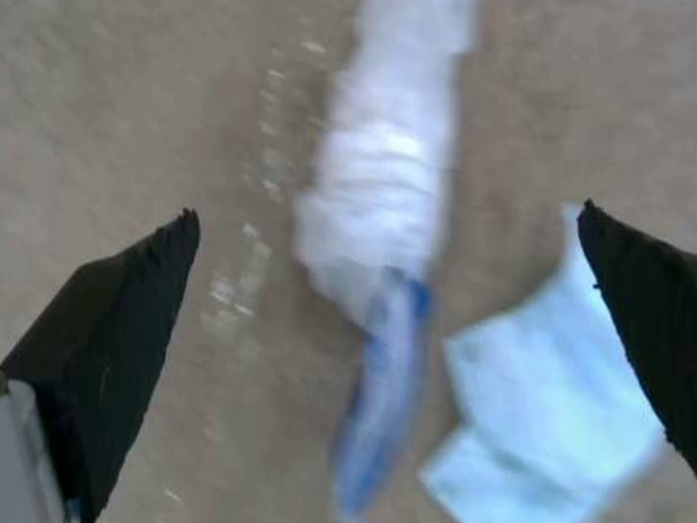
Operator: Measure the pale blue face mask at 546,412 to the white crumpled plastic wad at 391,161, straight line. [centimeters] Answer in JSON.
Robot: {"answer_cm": 12.3}
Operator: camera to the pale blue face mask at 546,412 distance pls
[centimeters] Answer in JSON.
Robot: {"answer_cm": 23.1}
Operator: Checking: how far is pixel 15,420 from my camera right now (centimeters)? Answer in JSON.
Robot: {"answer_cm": 6.8}
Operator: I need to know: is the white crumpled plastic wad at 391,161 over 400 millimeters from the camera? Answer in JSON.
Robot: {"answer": false}
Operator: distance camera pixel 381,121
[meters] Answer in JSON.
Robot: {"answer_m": 0.197}
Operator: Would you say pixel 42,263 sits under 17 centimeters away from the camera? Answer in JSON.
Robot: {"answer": false}
